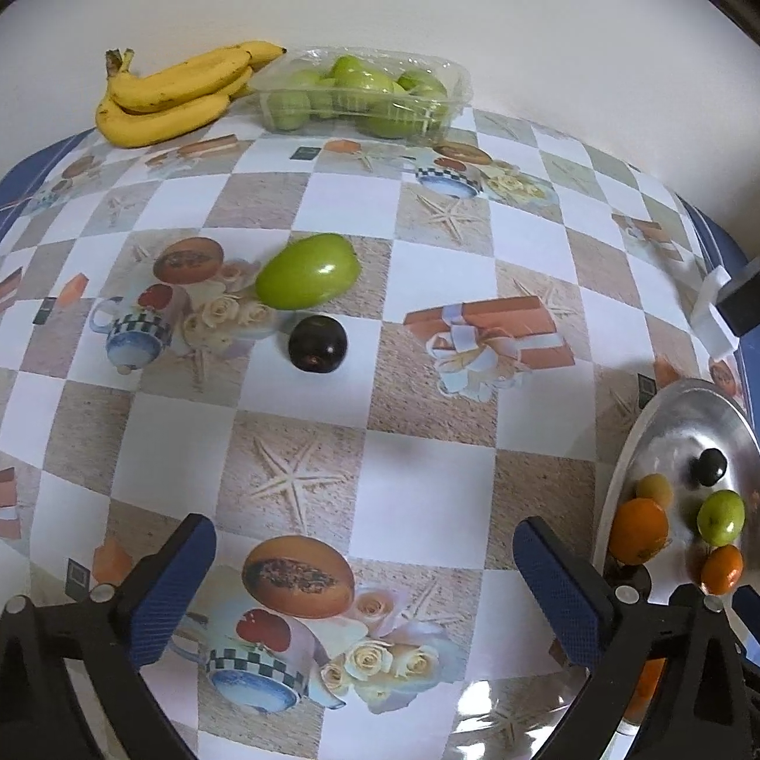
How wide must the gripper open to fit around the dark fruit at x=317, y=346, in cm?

approx. 2.7 cm

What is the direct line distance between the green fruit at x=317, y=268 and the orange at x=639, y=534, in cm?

approx. 20.9 cm

